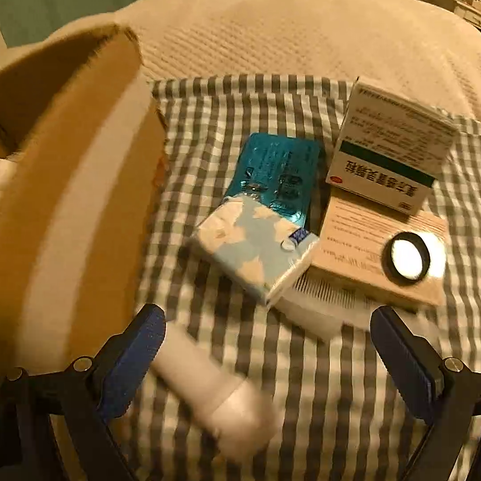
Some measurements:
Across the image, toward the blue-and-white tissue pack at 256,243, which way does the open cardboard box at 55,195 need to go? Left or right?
right

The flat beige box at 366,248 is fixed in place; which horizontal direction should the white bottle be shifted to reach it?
right

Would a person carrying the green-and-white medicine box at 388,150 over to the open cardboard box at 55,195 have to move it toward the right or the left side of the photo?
left

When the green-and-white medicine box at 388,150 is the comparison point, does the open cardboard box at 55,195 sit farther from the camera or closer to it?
closer

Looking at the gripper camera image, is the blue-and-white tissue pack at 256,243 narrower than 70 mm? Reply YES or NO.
YES

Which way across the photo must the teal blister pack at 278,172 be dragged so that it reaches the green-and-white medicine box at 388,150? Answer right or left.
right

